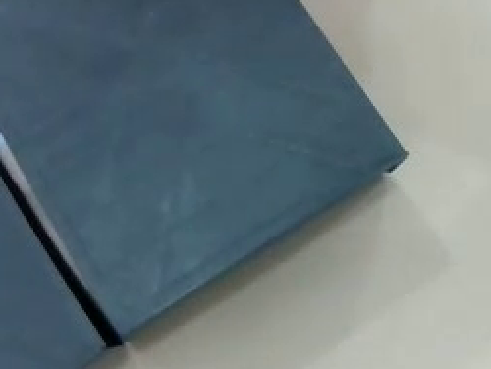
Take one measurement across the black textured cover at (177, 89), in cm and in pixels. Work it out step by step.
Real size ~ 21.1 cm
Opposite edges: (30, 182), (302, 11)
Size in pixels = sqrt((302 - 30)**2 + (182 - 11)**2) = 321 px
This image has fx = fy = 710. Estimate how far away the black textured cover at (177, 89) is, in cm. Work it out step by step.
Distance from the camera = focal length * real size / size in pixels = 710 * 21.1 / 321 = 46.7 cm
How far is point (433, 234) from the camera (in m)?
0.498
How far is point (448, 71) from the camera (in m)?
0.547
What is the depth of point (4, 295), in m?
0.410
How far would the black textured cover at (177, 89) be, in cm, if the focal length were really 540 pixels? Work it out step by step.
Distance from the camera = focal length * real size / size in pixels = 540 * 21.1 / 321 = 35.5 cm
